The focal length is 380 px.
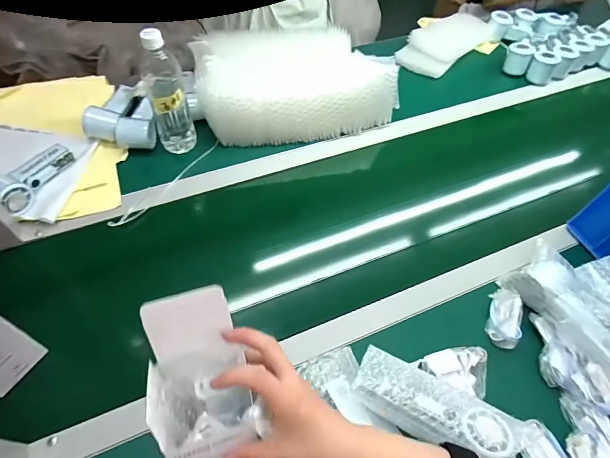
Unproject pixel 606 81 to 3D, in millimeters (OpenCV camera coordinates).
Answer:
(795, -389, 1008)

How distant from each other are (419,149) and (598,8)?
71.4cm

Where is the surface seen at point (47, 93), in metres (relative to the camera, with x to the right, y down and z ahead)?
(-0.498, -0.261, 0.740)

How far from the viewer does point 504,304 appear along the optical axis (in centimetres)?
55.5

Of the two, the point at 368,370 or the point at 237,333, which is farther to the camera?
the point at 368,370

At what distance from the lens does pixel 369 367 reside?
17.84 inches

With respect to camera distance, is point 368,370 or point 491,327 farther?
point 491,327

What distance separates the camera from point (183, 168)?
0.72 meters

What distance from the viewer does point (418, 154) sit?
105.0 centimetres

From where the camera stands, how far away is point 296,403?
30.2cm

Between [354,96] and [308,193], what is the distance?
0.36 metres

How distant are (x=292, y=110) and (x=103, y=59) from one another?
113.0cm

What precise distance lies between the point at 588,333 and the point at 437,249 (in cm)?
94.4

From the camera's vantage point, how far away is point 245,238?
993mm

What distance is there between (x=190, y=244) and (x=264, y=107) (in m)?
0.40

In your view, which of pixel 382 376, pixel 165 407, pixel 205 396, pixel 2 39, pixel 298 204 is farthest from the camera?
pixel 2 39

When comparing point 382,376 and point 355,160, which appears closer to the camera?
point 382,376

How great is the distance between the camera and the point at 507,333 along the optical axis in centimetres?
55.8

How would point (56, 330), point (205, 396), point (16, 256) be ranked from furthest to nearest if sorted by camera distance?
point (56, 330) → point (16, 256) → point (205, 396)

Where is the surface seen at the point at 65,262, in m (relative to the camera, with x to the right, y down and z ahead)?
(-0.453, 0.064, 0.725)

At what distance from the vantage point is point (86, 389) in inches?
30.32

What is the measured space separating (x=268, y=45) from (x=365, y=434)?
0.71m

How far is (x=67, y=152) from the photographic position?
673mm
